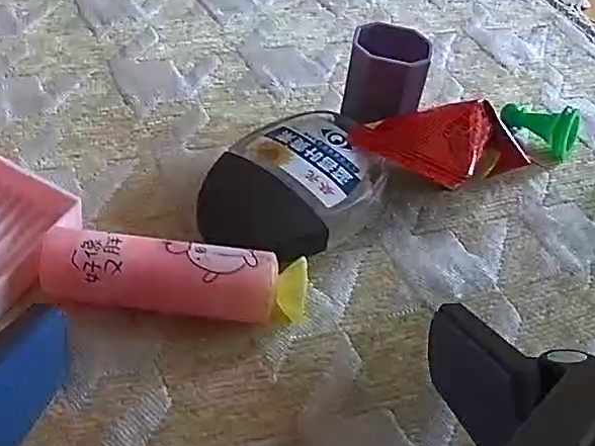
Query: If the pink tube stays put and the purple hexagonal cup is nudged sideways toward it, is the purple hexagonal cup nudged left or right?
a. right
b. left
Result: b.
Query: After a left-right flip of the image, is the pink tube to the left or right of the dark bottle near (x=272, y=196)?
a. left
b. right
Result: b.
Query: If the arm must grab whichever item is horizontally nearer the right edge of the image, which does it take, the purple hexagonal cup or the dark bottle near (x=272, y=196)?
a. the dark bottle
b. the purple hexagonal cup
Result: b.
